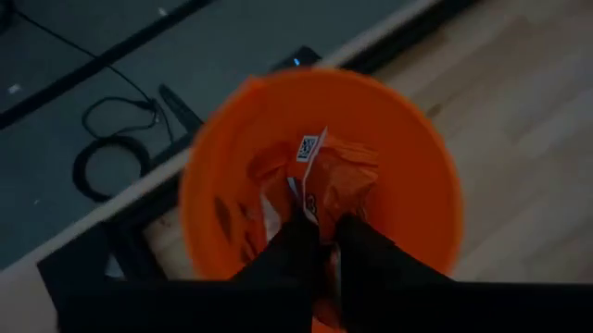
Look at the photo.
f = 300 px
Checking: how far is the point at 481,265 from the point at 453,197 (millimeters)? About 130 millimeters, straight-line.
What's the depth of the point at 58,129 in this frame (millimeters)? It's about 1246 millimeters away.
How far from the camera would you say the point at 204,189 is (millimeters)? 164 millimeters or so.
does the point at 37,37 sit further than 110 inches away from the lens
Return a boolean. False
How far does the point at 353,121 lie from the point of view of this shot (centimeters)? 18.1 centimeters from the camera.
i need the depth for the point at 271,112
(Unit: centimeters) Roughly 17.4 centimeters.
